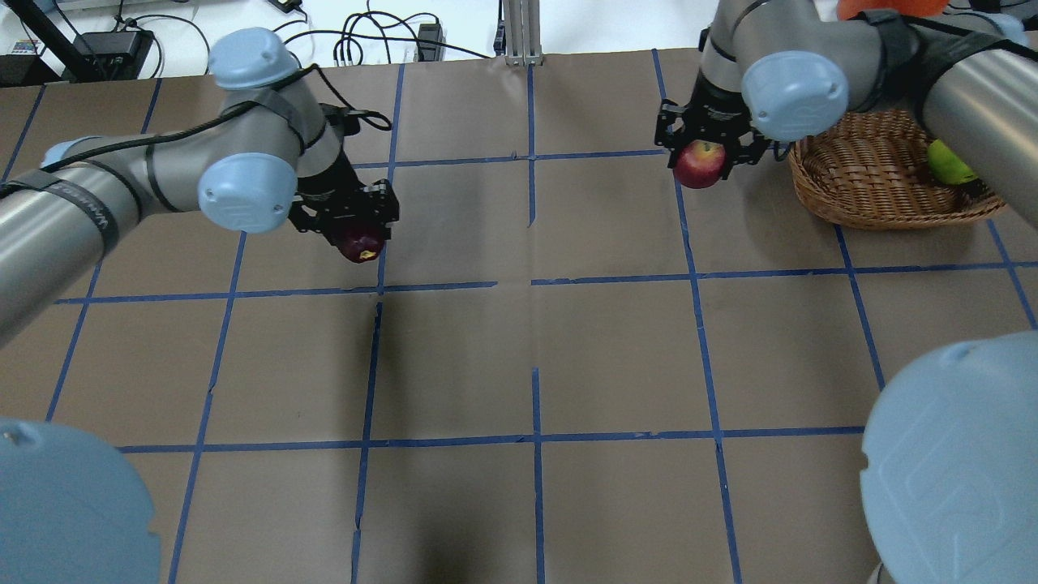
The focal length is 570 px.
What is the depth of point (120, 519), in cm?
24.9
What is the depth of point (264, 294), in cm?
90.3
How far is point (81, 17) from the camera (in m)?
1.31
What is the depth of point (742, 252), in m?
0.89
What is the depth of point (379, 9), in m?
1.28
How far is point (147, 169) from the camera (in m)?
0.50
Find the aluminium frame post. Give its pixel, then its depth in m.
(524, 48), 1.030 m
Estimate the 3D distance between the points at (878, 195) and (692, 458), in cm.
52.3
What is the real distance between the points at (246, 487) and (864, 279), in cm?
94.8
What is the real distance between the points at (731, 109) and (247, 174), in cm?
50.6
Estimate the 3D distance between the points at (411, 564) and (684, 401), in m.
0.42
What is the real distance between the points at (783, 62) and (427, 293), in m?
0.59
